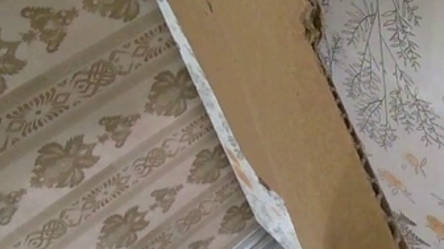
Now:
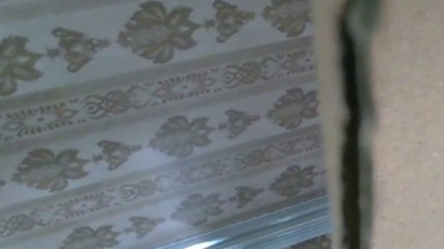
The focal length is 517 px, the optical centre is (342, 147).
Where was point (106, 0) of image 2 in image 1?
out of view
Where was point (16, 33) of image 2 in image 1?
out of view
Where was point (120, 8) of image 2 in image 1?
out of view
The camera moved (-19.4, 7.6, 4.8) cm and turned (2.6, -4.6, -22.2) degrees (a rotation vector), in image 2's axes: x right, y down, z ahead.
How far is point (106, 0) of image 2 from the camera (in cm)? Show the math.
Same point in image 1: out of view, so can't triangulate
Depth ≈ 42.4 cm
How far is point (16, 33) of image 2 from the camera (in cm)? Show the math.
Same point in image 1: out of view, so can't triangulate
Depth ≈ 41.2 cm
